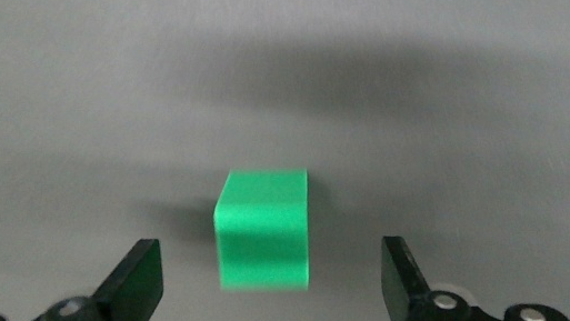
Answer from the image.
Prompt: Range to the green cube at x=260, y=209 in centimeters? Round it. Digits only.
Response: 15

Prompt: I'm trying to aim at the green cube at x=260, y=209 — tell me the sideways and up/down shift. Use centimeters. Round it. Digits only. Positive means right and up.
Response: (0, 3)

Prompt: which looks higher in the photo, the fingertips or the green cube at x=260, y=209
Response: the green cube at x=260, y=209

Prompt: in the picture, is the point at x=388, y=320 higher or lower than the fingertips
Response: lower

